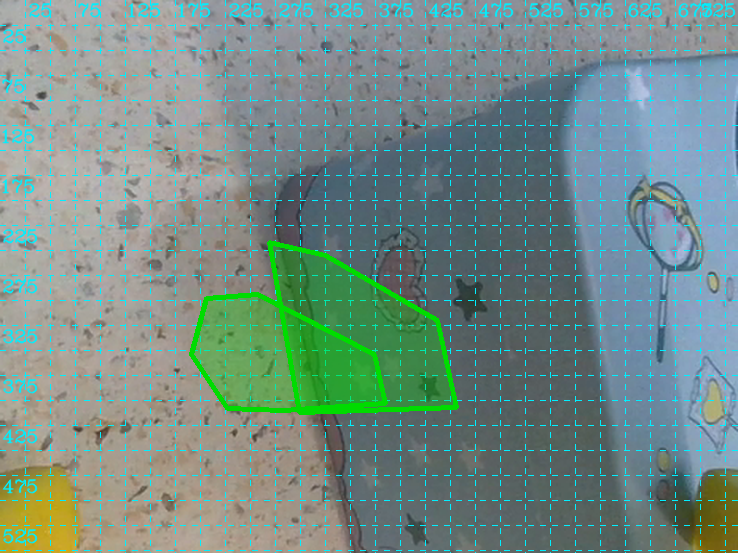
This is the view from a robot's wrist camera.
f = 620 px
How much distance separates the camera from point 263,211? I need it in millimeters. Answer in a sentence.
From the lens, point 263,211 is about 133 millimeters away.
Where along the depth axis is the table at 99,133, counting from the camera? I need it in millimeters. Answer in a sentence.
From the lens, the table at 99,133 is about 113 millimeters away.
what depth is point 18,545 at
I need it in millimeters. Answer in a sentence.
From the lens, point 18,545 is about 81 millimeters away.
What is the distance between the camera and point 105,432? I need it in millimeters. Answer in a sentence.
The camera is separated from point 105,432 by 111 millimeters.
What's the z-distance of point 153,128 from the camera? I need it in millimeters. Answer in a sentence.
Relative to the camera, point 153,128 sits at a depth of 119 millimeters.
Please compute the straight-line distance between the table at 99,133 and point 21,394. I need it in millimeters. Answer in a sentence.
The vector from the table at 99,133 to point 21,394 has a length of 48 millimeters.
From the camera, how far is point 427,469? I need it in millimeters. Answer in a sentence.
In this image, the depth of point 427,469 is roughly 114 millimeters.
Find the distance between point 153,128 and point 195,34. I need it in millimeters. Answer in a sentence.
The direct distance between point 153,128 and point 195,34 works out to 22 millimeters.
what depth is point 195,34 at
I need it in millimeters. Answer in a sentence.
Seen from the camera, point 195,34 lies at a depth of 125 millimeters.
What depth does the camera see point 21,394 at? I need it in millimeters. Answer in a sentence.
In this image, the depth of point 21,394 is roughly 103 millimeters.
